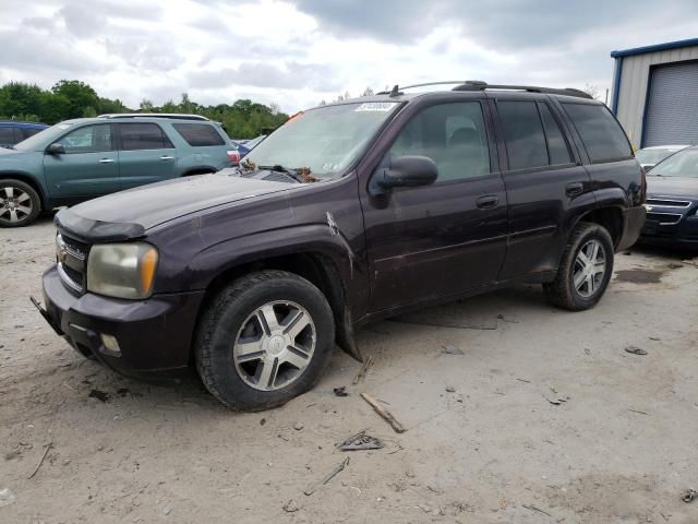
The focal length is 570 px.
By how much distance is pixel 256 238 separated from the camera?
2936 mm

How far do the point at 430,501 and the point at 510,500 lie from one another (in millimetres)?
349

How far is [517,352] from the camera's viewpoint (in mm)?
4039

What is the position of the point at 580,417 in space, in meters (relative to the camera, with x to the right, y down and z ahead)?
(1.28, 0.86, 3.13)

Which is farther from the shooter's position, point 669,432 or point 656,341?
point 656,341

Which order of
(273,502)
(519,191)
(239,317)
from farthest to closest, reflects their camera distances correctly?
1. (519,191)
2. (239,317)
3. (273,502)

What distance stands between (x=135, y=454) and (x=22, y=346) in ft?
5.97

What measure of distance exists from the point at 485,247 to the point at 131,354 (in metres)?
2.40

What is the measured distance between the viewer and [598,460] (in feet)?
8.98

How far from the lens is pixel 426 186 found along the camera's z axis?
362 centimetres

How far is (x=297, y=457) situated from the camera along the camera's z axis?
275cm

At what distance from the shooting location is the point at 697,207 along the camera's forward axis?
6.98 meters

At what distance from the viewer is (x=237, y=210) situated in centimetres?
294

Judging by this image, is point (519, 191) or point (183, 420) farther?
point (519, 191)

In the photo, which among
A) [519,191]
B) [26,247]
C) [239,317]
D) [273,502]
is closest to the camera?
[273,502]

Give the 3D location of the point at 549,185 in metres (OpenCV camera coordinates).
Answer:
(1.51, -0.58, 4.29)

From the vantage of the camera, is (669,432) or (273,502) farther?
(669,432)

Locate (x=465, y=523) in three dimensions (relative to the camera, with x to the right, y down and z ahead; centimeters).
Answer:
(47, 106, 231)

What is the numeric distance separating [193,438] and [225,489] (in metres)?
0.48

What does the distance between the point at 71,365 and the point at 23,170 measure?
6220mm

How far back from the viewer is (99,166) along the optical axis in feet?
29.9

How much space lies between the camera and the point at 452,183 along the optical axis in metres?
3.75

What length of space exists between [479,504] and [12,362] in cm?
311
